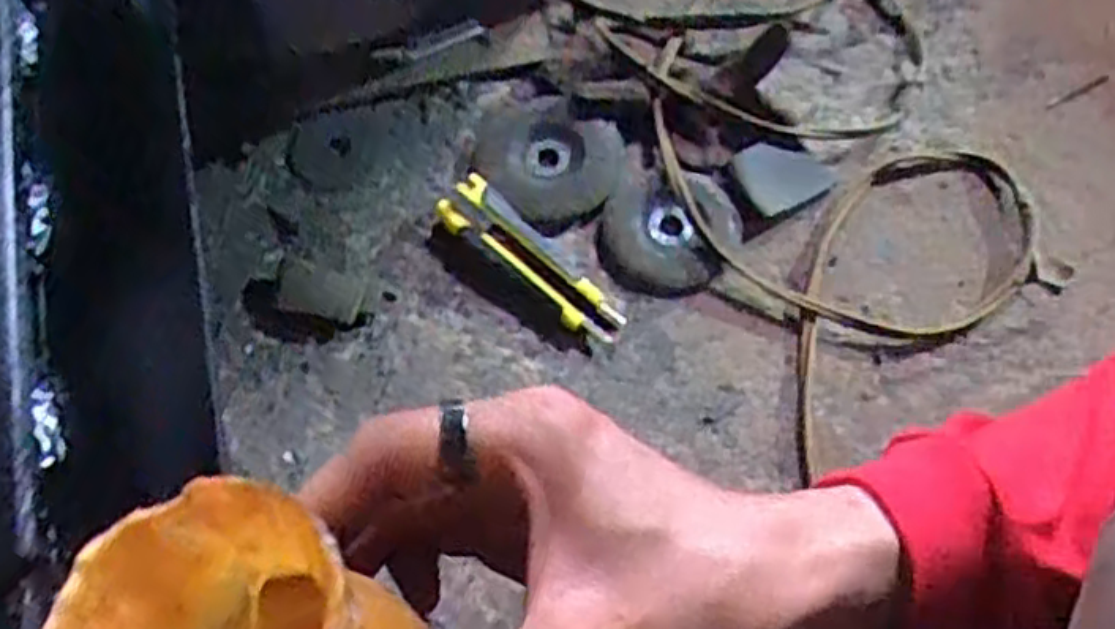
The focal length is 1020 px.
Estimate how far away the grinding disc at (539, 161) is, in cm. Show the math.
Edge pixels: (472, 157), (625, 157)
True size across the line of sight ~ 9.8 cm
Apparent size = 625 - 472 = 153 px
Distance = focal length * true size / apparent size = 1020 * 9.8 / 153 = 65.3 cm
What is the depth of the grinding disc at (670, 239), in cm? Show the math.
Edge pixels: (597, 234), (742, 234)
True size across the line of sight ~ 9.0 cm
Apparent size = 742 - 597 = 145 px
Distance = focal length * true size / apparent size = 1020 * 9.0 / 145 = 63.3 cm
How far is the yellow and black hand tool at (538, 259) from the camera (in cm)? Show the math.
Edge pixels: (452, 189), (611, 343)
True size across the line of sight ~ 13.6 cm
Apparent size = sqrt((611 - 452)**2 + (343 - 189)**2) = 221 px
Distance = focal length * true size / apparent size = 1020 * 13.6 / 221 = 62.8 cm
